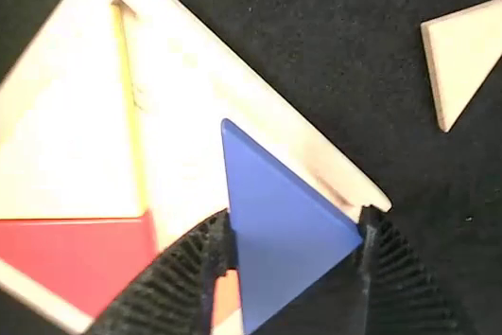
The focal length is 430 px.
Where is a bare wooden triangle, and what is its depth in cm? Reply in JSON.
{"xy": [477, 42], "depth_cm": 12.9}
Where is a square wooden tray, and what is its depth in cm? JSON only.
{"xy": [196, 53], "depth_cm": 13.4}
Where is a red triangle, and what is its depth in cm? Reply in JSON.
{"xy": [72, 250], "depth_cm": 15.6}
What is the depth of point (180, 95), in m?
0.141
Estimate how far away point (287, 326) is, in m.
0.178
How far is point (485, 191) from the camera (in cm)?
15.8
